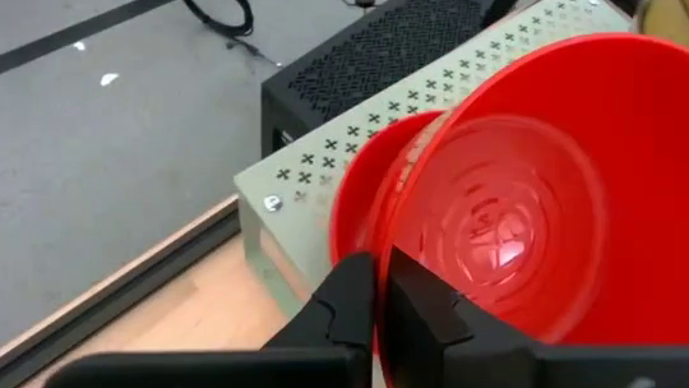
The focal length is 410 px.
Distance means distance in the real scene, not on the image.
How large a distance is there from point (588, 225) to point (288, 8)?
1.68 metres

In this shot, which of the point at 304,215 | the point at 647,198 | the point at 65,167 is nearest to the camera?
the point at 647,198

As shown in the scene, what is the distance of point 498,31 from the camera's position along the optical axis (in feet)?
0.94

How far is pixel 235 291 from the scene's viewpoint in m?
0.31

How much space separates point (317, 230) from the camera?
0.20 metres

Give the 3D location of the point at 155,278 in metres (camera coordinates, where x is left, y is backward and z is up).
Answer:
(0.139, -0.299, -0.062)

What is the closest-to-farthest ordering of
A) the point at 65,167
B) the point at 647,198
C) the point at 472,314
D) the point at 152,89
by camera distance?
1. the point at 472,314
2. the point at 647,198
3. the point at 65,167
4. the point at 152,89

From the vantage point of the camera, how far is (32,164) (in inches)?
46.98

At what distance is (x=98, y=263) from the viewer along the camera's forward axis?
1.12 metres

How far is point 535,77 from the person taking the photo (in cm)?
12.5

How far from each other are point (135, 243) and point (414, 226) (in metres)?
1.20

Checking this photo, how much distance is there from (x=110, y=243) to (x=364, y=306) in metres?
1.27

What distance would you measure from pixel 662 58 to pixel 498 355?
121 millimetres

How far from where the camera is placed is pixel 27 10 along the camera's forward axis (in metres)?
1.40

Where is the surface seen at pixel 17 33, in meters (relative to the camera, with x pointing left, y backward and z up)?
(1.126, -1.358, 0.550)

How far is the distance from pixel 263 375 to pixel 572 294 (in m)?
0.16

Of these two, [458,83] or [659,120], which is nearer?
[659,120]

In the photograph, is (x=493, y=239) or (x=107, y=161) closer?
(x=493, y=239)

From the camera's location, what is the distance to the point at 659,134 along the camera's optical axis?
138 millimetres

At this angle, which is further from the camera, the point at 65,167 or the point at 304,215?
the point at 65,167

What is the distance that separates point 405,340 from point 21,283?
52.38 inches

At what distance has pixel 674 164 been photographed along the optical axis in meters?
0.14

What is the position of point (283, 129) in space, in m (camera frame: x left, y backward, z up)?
(0.116, -0.784, 0.123)
